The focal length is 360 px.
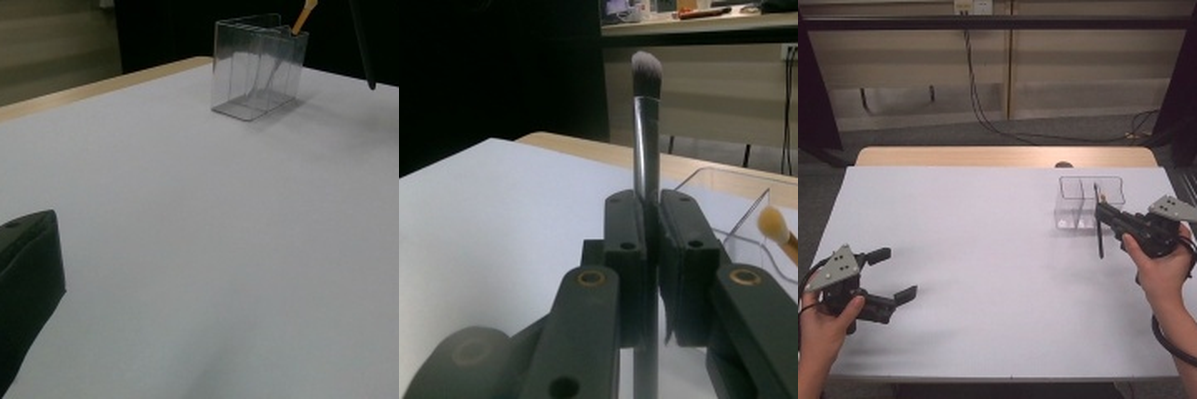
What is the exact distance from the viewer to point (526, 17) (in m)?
1.483

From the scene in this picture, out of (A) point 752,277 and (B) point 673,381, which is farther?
(B) point 673,381

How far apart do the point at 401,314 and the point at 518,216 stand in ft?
0.495

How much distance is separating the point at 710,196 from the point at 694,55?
1.409 meters

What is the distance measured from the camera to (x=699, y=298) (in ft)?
0.254

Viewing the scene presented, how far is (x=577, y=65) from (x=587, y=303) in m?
1.454

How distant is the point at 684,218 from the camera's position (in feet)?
0.282

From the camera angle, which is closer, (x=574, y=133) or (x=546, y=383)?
(x=546, y=383)

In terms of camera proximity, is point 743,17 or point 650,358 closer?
point 650,358

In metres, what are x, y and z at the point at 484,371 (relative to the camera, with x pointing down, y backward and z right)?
(0.025, -0.052, -0.016)

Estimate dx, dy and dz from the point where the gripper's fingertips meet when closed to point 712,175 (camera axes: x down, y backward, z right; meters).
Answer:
(-0.021, -0.111, 0.057)

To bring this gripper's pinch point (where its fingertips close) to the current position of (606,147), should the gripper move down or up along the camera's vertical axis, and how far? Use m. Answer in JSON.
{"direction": "up", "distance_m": 0.095}

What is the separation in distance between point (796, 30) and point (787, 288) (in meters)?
0.956

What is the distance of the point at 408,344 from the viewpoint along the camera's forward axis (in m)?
0.273

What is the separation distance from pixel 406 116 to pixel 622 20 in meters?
1.083

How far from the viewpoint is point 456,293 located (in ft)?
1.033

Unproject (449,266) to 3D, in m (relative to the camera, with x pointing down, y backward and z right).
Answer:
(0.064, -0.350, -0.141)

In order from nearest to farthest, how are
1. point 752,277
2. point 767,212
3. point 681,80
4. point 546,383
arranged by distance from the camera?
point 546,383
point 752,277
point 767,212
point 681,80

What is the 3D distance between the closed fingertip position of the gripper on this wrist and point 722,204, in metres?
0.133

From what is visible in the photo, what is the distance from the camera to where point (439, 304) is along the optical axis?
30.6cm

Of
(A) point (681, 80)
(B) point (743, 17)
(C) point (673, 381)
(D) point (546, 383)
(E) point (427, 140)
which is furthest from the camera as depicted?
(A) point (681, 80)

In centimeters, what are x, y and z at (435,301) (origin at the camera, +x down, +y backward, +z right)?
(8.6, -31.1, -13.7)

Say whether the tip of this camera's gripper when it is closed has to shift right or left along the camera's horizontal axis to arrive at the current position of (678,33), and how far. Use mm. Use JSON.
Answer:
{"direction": "right", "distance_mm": 235}

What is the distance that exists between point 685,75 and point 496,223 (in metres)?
1.345

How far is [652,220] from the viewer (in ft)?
0.295

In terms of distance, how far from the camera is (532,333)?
6.5 centimetres

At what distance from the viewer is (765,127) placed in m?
1.413
